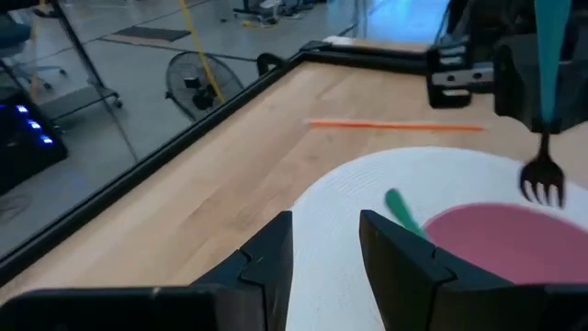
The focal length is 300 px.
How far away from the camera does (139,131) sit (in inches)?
90.37

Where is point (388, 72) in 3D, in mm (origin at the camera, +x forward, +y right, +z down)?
(628, 194, -204)

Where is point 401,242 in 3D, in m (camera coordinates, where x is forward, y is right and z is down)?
(0.078, 0.028, 0.019)

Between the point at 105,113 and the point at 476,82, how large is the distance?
3.009 metres

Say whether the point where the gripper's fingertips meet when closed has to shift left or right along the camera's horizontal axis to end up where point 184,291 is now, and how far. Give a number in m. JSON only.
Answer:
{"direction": "left", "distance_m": 0.024}

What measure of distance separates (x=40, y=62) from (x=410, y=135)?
3946mm

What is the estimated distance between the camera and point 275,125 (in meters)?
0.508

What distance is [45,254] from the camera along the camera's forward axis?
339 millimetres

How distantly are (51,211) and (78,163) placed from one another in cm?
46.8

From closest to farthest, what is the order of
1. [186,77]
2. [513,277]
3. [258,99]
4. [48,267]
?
[513,277] → [48,267] → [258,99] → [186,77]

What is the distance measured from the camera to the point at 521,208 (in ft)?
0.775

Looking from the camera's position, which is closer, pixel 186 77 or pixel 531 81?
pixel 531 81

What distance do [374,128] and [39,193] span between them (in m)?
2.190

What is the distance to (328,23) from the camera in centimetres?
398.9

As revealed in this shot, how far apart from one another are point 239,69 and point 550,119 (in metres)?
3.112

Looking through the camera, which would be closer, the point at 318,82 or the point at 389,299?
the point at 389,299

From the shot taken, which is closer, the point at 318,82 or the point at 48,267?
the point at 48,267

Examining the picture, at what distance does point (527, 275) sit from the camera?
241 mm

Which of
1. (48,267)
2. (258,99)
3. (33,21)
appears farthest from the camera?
(33,21)

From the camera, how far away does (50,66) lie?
10.096 feet

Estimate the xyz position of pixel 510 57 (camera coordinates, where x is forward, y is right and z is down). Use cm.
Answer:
(20.4, 14.8, -7.7)

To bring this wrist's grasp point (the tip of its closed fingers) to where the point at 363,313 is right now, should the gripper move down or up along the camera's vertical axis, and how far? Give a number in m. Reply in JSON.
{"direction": "down", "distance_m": 0.105}

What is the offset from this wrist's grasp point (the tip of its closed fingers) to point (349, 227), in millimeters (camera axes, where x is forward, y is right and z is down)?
(215, 48, 45)

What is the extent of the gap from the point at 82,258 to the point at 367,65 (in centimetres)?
60.6

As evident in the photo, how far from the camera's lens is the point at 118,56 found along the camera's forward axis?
3.774 metres

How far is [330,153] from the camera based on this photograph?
43.4cm

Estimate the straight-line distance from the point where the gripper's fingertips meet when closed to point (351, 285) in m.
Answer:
0.191
